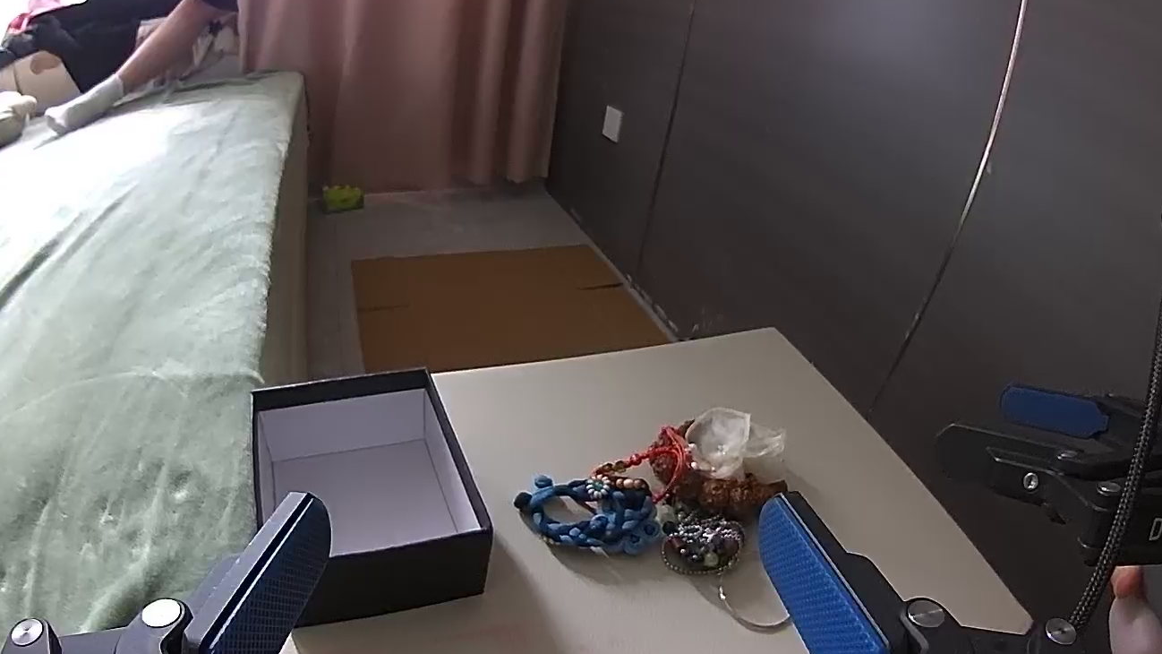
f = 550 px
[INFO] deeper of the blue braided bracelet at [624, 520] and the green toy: The green toy.
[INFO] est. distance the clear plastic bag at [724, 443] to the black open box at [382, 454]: 21 cm.
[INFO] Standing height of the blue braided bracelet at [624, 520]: 2 cm.
